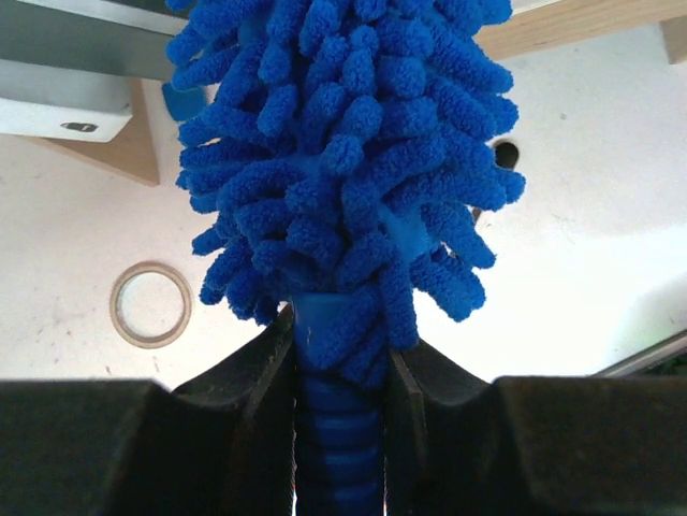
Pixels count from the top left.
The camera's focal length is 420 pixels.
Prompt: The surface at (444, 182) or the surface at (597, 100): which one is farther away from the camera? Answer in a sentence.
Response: It would be the surface at (597, 100).

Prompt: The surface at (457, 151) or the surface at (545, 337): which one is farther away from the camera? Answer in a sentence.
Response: It would be the surface at (545, 337).

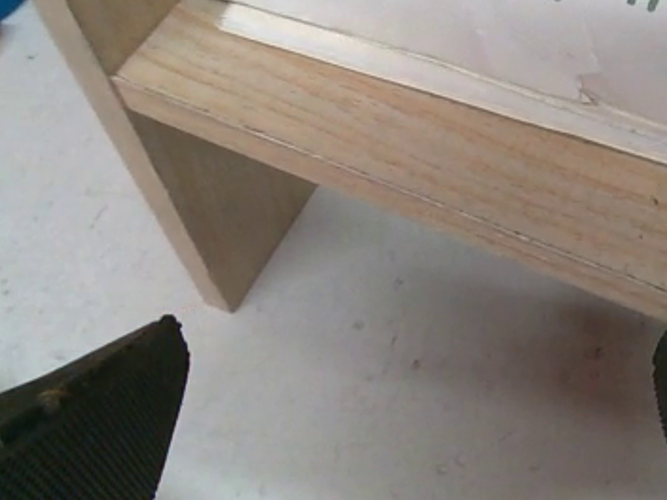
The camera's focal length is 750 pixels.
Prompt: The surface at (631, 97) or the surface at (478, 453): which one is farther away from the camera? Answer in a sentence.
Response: It would be the surface at (478, 453).

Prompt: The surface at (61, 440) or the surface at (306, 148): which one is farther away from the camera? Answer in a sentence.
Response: It would be the surface at (306, 148).

